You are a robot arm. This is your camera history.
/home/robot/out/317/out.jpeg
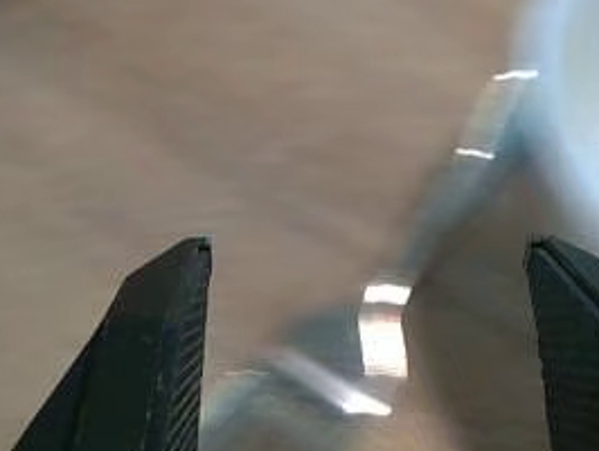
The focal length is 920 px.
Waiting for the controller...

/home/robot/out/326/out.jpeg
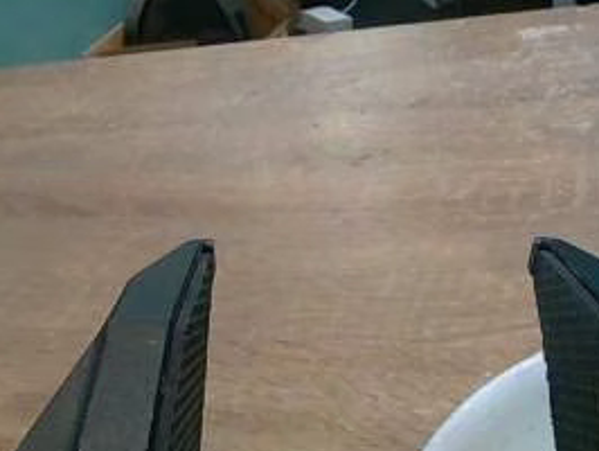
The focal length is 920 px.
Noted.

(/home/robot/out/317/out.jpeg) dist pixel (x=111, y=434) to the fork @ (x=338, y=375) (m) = 0.099
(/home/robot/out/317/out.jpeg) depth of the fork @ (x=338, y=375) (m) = 0.171
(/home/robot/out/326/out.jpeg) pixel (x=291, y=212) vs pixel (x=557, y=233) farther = pixel (x=291, y=212)
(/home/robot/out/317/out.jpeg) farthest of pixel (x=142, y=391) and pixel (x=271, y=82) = pixel (x=271, y=82)
